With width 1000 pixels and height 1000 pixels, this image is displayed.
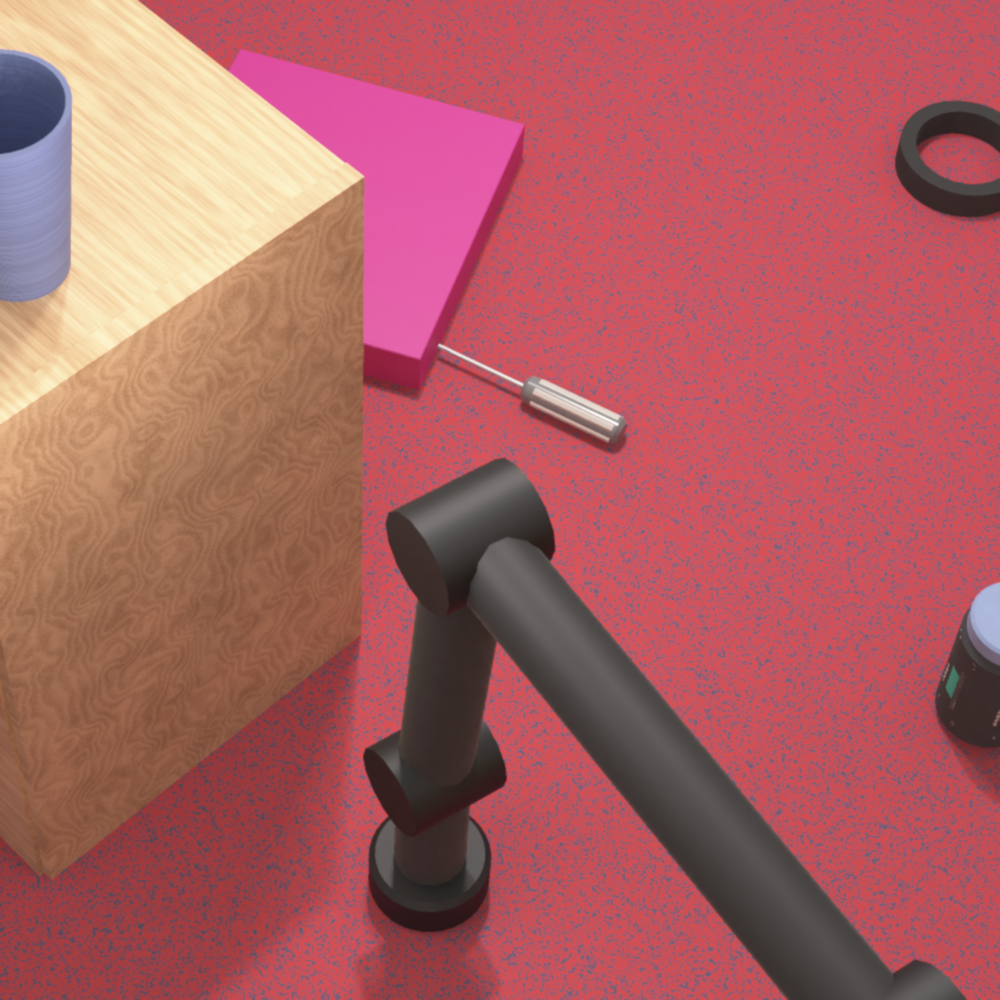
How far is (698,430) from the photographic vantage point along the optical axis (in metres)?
1.73

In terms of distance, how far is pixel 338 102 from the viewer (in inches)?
73.01

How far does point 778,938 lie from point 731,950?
0.42 m

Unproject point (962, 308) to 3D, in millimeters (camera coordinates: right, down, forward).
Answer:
(340, -141, 1810)

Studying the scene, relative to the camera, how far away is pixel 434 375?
5.738 feet

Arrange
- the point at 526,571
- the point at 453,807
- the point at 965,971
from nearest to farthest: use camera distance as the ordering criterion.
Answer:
the point at 526,571
the point at 453,807
the point at 965,971

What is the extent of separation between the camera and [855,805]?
156.0 centimetres

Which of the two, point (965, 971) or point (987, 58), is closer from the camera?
point (965, 971)

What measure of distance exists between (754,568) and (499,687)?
199 mm

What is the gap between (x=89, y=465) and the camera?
4.081 feet

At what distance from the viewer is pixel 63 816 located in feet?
4.80

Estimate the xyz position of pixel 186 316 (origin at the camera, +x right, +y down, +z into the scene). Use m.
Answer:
(-0.156, -0.091, 1.225)

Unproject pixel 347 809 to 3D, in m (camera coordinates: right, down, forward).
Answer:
(-0.095, 0.193, 1.540)

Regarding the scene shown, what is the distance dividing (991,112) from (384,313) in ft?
1.69

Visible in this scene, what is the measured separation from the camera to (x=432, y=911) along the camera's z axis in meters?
1.47

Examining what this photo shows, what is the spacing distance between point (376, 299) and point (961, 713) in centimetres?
50.3

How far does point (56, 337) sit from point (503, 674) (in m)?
0.50

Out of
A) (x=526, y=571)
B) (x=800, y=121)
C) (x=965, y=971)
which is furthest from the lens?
(x=800, y=121)

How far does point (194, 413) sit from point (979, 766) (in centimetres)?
59.2

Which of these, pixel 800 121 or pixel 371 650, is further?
pixel 800 121

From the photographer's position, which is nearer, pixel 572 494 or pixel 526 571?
pixel 526 571

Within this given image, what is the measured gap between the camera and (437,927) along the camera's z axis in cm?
148.5

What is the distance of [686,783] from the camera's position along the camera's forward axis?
3.650 ft
